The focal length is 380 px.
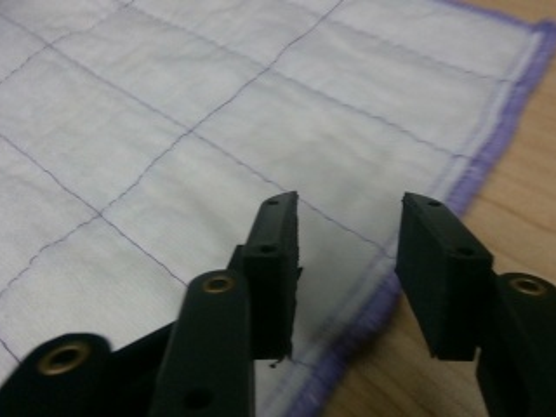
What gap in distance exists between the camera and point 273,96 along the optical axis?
15.7 cm

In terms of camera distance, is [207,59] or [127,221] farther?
[207,59]

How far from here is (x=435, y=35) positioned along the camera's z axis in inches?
6.48

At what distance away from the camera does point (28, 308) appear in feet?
0.406

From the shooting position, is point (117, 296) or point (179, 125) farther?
point (179, 125)

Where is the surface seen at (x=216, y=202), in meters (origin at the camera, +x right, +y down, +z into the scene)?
(-0.021, -0.002, 0.134)

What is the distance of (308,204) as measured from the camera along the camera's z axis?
12.8 centimetres

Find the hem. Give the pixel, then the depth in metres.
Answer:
(485, 152), 0.129 metres

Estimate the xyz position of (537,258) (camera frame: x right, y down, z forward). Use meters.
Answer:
(0.079, 0.015, 0.107)

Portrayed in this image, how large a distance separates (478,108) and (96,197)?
0.147 m

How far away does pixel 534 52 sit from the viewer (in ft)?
0.496

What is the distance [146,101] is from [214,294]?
0.125 meters

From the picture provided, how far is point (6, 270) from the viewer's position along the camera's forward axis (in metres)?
0.132

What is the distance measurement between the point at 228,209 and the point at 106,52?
116mm

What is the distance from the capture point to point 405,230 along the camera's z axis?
0.087m

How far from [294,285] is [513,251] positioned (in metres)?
0.073

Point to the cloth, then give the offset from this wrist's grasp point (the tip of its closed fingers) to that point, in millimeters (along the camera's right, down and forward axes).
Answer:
[160,112], offset (-67, -47, 50)

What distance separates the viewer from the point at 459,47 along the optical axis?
0.519ft

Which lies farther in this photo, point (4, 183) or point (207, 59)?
point (207, 59)
